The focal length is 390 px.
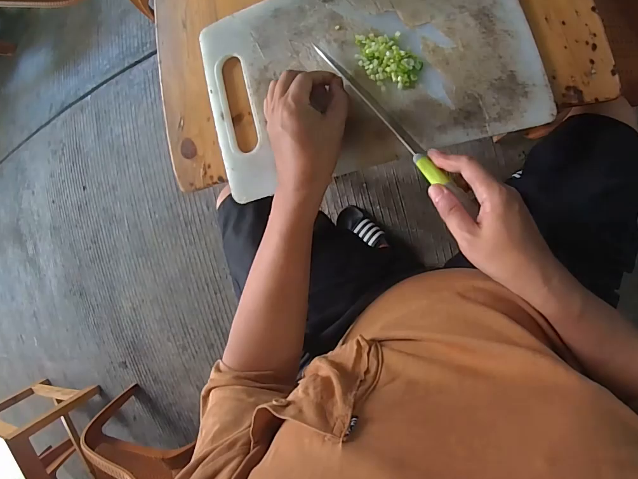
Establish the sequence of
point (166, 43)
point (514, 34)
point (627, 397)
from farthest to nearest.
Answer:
point (166, 43)
point (514, 34)
point (627, 397)

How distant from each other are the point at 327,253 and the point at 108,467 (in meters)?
0.936

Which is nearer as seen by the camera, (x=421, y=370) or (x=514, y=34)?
(x=421, y=370)

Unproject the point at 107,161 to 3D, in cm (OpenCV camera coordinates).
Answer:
(-79.4, -28.4, 128.1)

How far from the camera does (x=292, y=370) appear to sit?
0.414 meters

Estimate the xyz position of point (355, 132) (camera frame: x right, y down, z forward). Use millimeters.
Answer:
(39, -119, 426)

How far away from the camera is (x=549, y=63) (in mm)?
356

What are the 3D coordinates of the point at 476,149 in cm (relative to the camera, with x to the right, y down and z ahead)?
(40.6, -23.4, 93.5)

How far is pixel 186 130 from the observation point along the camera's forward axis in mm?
496

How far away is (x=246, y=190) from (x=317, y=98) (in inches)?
5.57

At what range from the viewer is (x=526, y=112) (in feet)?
1.197

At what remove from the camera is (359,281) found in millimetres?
522

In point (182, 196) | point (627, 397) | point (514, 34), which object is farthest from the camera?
point (182, 196)

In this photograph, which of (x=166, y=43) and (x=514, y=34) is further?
(x=166, y=43)

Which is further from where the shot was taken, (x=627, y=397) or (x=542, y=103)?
(x=542, y=103)

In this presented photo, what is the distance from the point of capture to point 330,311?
512 millimetres

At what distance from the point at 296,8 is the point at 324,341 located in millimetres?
420

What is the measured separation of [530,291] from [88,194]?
4.917 ft

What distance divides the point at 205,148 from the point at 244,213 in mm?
140

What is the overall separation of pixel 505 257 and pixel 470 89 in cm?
19.6

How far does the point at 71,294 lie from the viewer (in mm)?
1416

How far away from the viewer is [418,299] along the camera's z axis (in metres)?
0.373

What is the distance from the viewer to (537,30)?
1.159 feet
